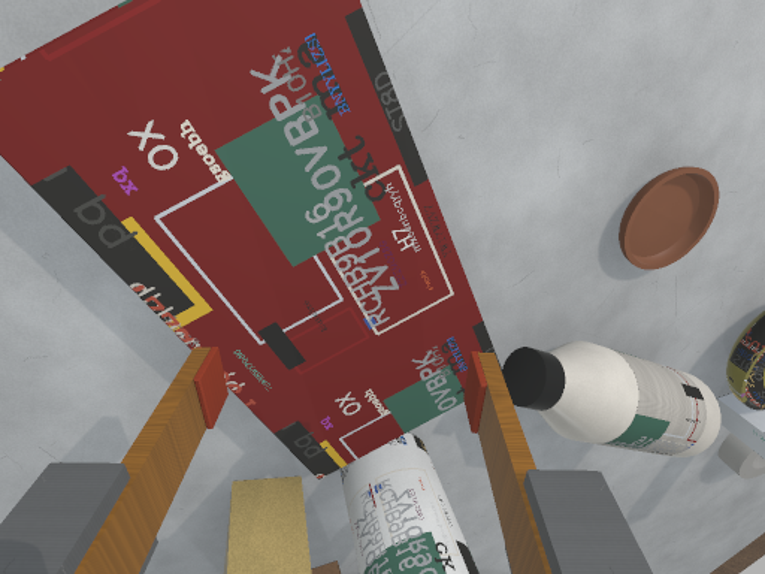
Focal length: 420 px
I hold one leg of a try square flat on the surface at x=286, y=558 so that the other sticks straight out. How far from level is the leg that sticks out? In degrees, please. 0
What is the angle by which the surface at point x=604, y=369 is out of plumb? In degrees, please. 23
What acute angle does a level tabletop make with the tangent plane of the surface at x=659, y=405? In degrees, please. 34
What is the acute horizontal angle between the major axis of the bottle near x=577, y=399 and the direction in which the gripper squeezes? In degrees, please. 24
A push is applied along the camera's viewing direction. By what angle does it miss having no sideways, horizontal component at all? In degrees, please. 33
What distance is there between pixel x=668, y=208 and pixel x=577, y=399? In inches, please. 4.3
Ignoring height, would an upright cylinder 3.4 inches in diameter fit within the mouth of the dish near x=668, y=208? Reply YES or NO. NO
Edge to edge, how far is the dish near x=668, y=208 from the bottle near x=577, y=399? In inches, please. 1.8
